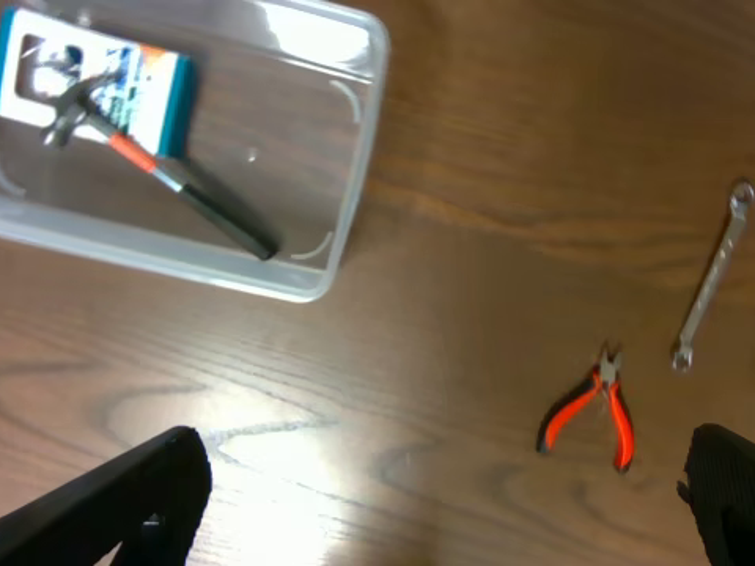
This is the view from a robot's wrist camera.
If the gripper slid straight sideways into the red-and-black cutting pliers located at (x=601, y=384), which side of the red-and-black cutting pliers located at (x=601, y=384), as the camera sees it, would take the hit, left or right?
left
If a scanner read the photo column by column starting from the right, which would it reach first: the red-and-black cutting pliers located at (x=601, y=384) or the wrench located at (x=741, y=198)?
the wrench
Suppose the picture is shown in a mirror. Does the wrench located at (x=741, y=198) then appear on the left?
yes
